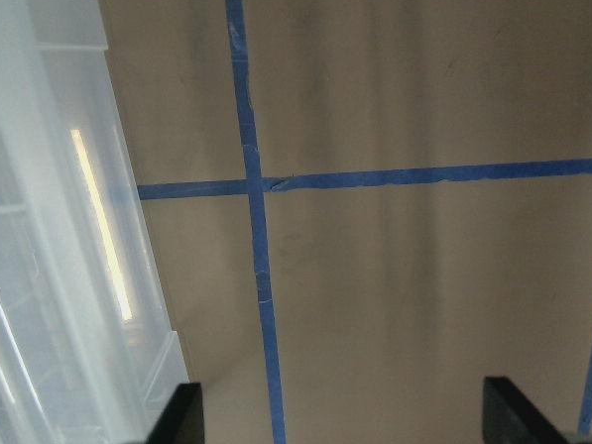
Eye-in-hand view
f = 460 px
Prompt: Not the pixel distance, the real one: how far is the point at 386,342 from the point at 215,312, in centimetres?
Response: 12.5 centimetres

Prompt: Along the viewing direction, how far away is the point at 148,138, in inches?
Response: 11.5 inches

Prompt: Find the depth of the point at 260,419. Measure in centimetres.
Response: 36.0 centimetres

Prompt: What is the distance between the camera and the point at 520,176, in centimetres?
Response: 28.8 centimetres

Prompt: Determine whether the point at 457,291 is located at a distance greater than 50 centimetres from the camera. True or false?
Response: False

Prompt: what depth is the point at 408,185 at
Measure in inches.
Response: 11.6 inches

